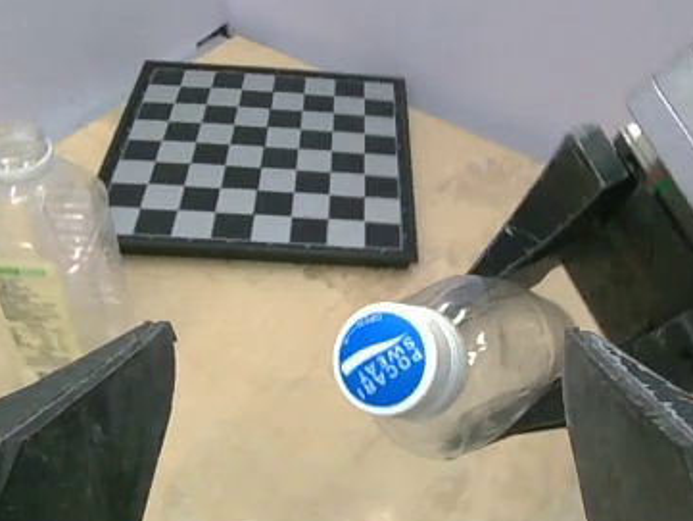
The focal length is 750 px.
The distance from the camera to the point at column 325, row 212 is 740 millimeters.
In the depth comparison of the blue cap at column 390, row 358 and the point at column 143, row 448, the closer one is the point at column 143, row 448.
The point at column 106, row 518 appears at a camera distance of 118 millimeters.
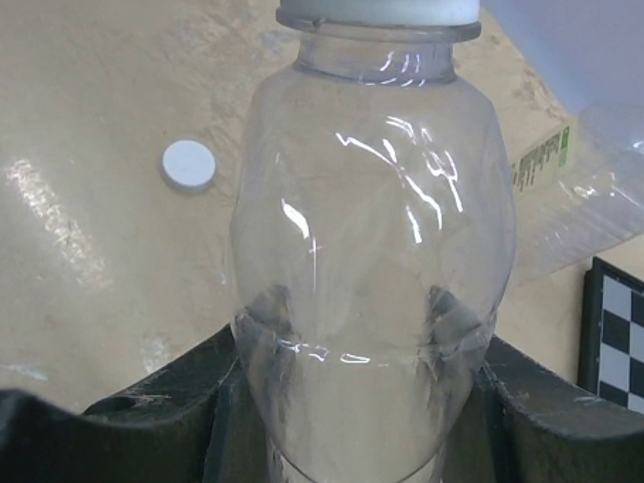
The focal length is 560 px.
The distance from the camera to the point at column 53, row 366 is 357 millimeters.
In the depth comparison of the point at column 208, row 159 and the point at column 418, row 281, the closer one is the point at column 418, row 281.
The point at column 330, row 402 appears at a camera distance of 102 millimeters.
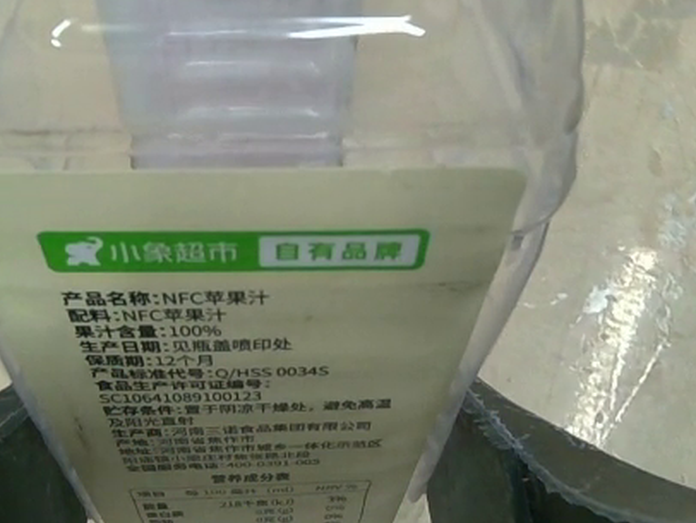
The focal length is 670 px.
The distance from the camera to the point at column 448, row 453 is 113 millimeters.
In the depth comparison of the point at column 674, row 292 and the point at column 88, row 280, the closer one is the point at column 88, row 280.
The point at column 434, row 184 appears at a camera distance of 61 millimeters.
